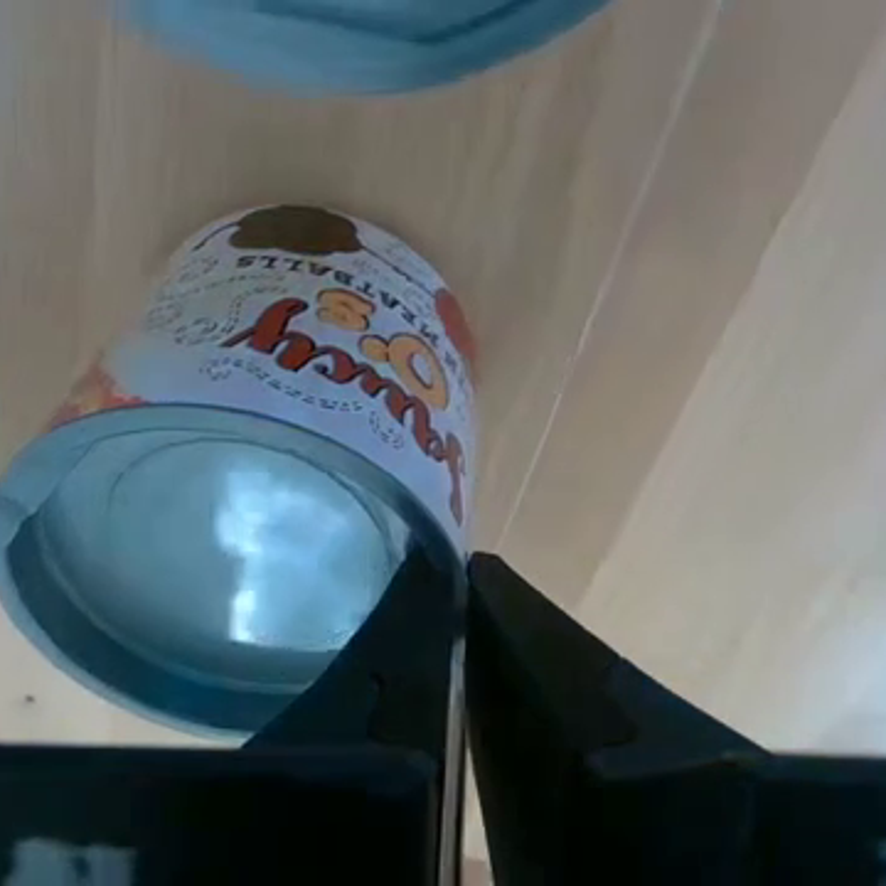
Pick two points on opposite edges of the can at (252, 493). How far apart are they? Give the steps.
Physical size ≈ 8.6 cm
Edge pixels: (98, 690), (431, 266)
Apparent size = sqrt((431 - 98)^2 + (690 - 266)^2) = 539 px
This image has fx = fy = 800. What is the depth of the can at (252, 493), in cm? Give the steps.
Distance = focal length * physical size / apparent size = 800 * 8.6 / 539 = 12.8 cm
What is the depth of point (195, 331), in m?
0.10
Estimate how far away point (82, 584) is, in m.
0.12
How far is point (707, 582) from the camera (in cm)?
22.6
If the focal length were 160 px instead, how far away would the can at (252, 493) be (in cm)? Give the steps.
Distance = focal length * physical size / apparent size = 160 * 8.6 / 539 = 2.6 cm
